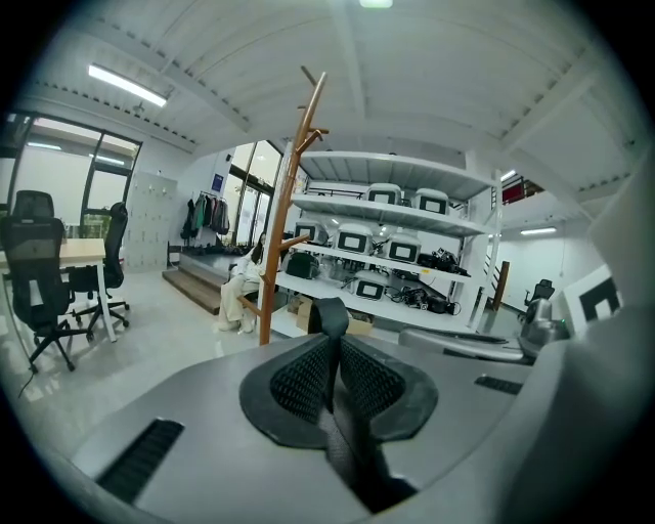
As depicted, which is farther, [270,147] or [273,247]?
[270,147]

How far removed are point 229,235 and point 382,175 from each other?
492.0 cm

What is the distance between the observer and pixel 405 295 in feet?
4.638

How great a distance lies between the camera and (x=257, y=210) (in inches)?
208.98

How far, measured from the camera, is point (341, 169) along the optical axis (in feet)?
4.709

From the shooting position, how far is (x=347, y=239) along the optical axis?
124.2 centimetres

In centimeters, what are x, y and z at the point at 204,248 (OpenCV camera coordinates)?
(-318.1, -31.6, 321.6)

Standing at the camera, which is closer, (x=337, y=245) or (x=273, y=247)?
(x=273, y=247)

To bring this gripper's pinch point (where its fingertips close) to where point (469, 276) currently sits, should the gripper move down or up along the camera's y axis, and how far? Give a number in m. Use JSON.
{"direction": "down", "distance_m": 0.079}

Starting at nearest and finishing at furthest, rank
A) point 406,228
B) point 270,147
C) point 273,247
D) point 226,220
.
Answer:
point 273,247 < point 406,228 < point 226,220 < point 270,147

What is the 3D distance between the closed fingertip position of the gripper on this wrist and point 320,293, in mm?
1174

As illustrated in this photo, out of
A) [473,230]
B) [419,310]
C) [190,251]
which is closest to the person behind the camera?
[473,230]

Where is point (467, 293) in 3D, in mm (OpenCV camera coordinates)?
(1380, 331, 1253)

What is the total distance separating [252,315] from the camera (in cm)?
157.2

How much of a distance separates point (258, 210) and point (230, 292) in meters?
5.010

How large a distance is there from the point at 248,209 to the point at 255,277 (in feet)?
14.850

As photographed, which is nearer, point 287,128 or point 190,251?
point 287,128

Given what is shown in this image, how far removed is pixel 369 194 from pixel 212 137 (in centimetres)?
329.7

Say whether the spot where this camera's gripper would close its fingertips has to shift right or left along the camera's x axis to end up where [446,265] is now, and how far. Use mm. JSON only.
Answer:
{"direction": "right", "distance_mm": 936}

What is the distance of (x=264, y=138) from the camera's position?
1.991m

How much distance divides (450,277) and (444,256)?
10.30 inches

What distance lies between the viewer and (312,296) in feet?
4.306

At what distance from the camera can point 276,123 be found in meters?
1.797

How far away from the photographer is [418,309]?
1.272m

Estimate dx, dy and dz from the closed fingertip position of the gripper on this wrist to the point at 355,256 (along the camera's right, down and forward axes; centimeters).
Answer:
(17.2, -8.6, 102.2)

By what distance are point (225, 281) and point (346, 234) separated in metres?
2.009

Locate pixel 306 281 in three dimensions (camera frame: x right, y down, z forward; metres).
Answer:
(-0.240, 0.206, 1.470)
